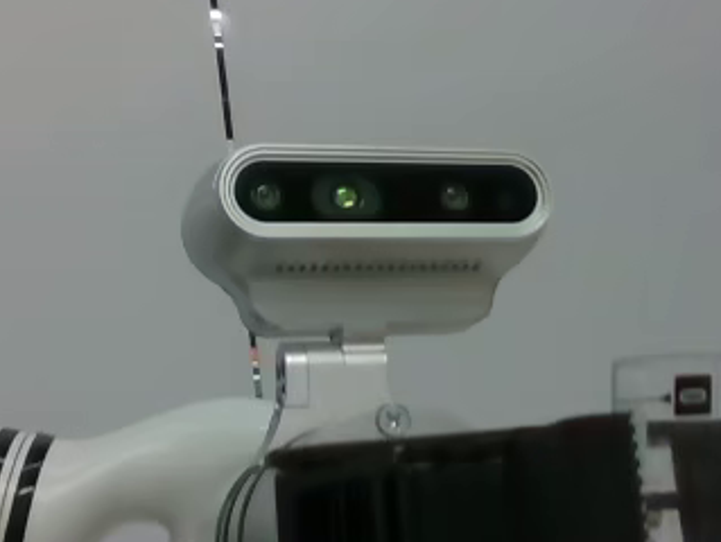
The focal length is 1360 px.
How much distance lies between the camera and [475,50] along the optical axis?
2.844 ft

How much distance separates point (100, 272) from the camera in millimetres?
842

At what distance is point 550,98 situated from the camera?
2.861 ft

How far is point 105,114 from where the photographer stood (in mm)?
840

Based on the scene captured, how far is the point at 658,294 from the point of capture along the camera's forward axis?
881 millimetres

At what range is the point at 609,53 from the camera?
875 millimetres

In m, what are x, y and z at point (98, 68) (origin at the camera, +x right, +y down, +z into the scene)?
(-0.158, -0.122, 0.839)

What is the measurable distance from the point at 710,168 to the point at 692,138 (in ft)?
0.07

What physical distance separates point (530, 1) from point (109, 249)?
30.6cm

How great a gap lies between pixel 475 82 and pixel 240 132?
5.98 inches

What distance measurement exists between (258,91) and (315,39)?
4.8cm

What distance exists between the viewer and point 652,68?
0.88 m

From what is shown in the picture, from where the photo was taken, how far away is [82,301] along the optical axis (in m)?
0.84

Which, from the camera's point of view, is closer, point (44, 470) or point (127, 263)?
point (44, 470)

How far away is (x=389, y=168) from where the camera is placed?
41.0cm

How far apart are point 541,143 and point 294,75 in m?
0.16

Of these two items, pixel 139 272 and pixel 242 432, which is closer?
pixel 242 432

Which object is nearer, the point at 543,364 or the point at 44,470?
the point at 44,470

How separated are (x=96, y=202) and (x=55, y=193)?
0.02m

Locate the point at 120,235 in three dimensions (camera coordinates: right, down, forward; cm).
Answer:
(-14.6, -2.1, 84.3)

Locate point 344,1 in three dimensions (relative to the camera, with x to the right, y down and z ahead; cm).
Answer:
(-1.0, -16.9, 85.8)
